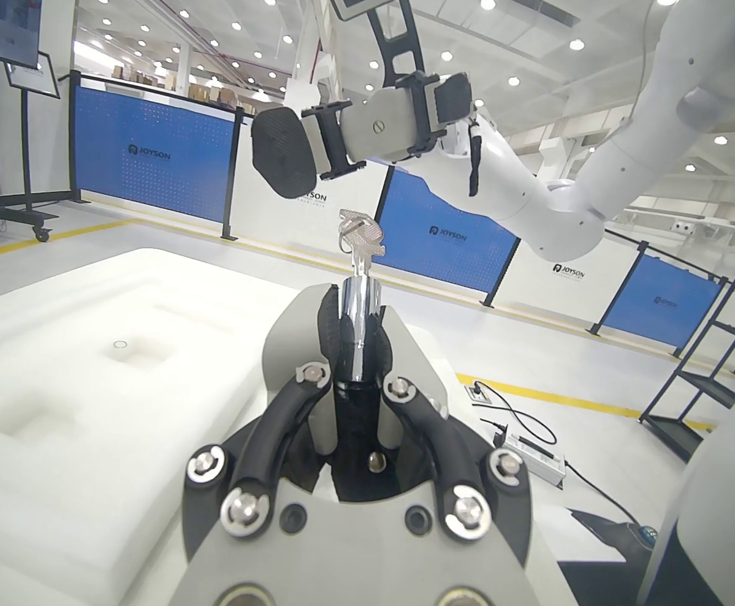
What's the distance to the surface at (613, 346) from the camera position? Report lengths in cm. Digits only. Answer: 328
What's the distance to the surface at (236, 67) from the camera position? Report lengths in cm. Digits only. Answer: 528
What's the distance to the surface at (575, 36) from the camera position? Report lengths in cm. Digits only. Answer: 391
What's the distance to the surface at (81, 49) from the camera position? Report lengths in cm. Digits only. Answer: 306
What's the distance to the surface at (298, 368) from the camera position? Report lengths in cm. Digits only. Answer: 9
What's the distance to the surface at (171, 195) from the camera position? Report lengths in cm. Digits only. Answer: 283
